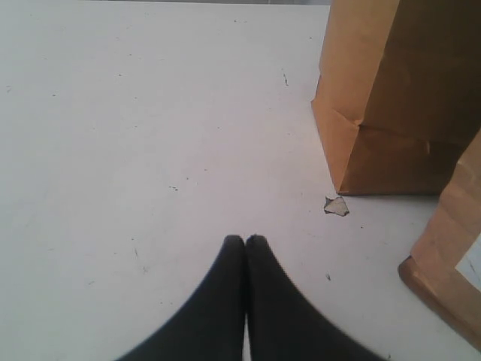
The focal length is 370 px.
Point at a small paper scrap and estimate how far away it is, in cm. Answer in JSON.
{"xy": [336, 207], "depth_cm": 31.3}
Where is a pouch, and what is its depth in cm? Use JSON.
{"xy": [451, 249], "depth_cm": 21.8}
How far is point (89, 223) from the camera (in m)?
0.29
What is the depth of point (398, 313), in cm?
24.5
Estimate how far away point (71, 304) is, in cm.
24.4
